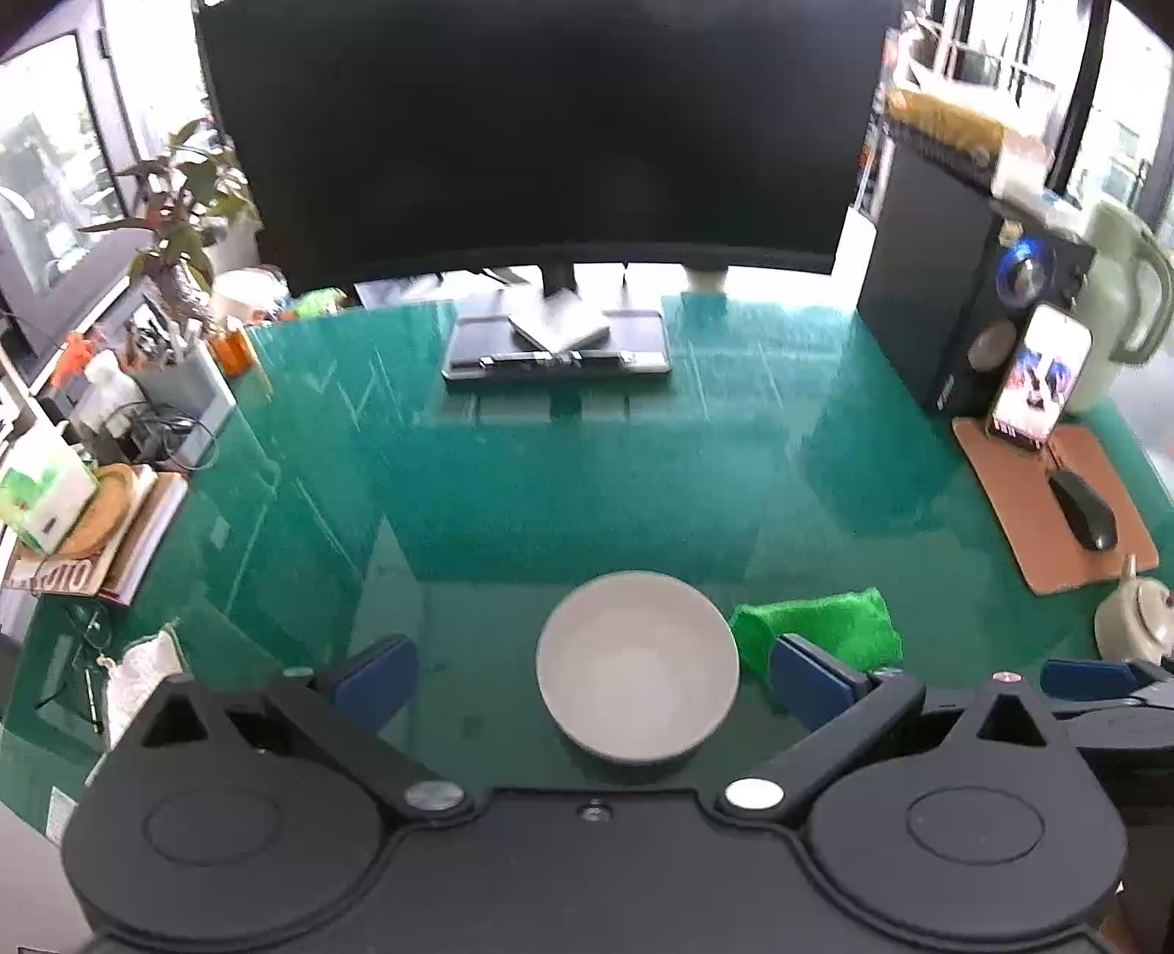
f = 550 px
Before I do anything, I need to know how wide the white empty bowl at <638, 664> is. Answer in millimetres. 114 mm.
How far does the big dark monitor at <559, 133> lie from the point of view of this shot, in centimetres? 34.5 cm.
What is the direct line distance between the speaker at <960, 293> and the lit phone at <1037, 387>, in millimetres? 126 mm.
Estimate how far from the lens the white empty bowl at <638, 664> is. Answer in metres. 0.304 m.
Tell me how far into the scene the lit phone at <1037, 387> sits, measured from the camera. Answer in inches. 15.5 in.
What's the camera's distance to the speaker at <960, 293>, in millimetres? 385 mm.
